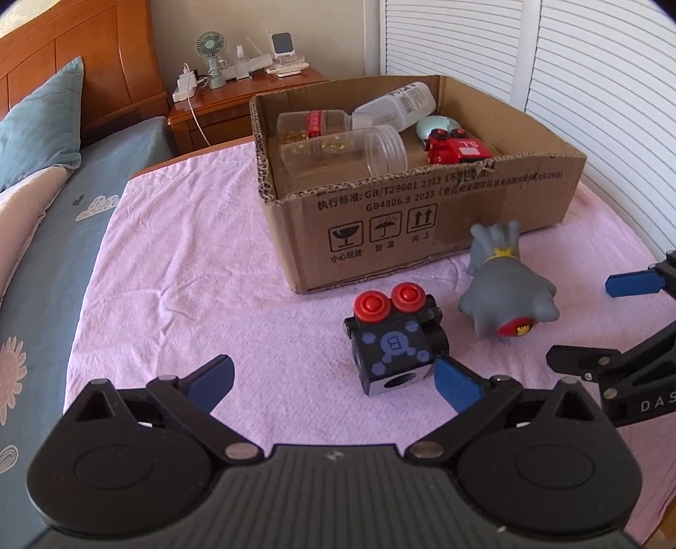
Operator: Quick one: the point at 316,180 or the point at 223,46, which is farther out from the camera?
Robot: That would be the point at 223,46.
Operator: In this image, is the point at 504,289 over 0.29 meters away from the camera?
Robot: No.
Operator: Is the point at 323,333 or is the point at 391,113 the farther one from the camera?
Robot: Looks like the point at 391,113.
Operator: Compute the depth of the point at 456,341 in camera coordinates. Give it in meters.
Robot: It's roughly 0.177 meters from the lens.
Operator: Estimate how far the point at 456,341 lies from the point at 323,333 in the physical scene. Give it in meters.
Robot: About 0.081 meters, straight-line.
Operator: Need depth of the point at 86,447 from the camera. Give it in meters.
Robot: 0.047 meters.
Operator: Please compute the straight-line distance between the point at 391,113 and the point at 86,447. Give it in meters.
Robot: About 0.329 meters.
